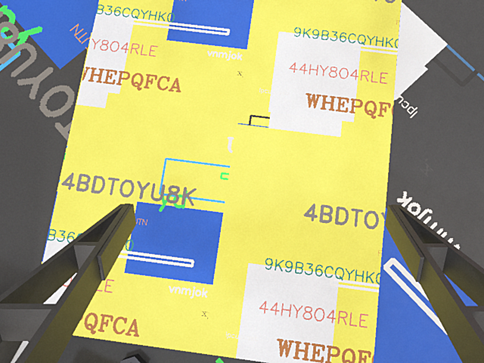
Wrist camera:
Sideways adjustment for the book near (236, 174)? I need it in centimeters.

1.3 cm left

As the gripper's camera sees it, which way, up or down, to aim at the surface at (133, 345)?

down

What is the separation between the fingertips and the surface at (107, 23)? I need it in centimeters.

14.6 cm

